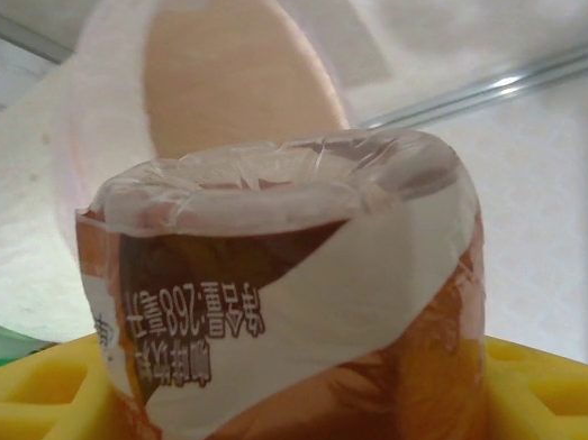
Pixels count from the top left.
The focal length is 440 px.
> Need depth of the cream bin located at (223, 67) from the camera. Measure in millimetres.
405 millimetres
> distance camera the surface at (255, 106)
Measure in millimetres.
435 millimetres
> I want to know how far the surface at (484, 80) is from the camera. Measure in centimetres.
70.1 centimetres
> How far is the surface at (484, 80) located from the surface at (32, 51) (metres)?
0.640 metres
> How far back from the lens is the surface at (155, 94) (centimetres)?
43.1 centimetres
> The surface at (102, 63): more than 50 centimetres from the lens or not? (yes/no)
no
